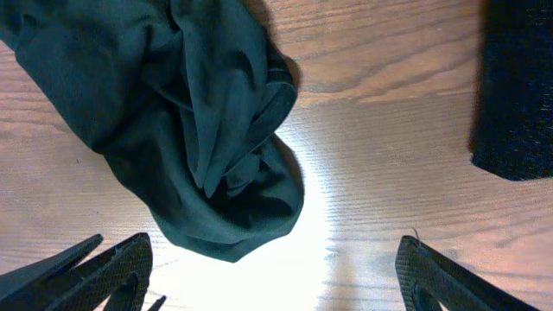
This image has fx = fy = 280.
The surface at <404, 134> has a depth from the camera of 29.0 cm.
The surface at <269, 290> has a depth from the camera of 37.2 cm.
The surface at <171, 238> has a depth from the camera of 33.4 cm.
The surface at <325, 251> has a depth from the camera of 34.4 cm.
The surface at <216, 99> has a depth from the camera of 24.1 cm.
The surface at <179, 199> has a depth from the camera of 27.9 cm.
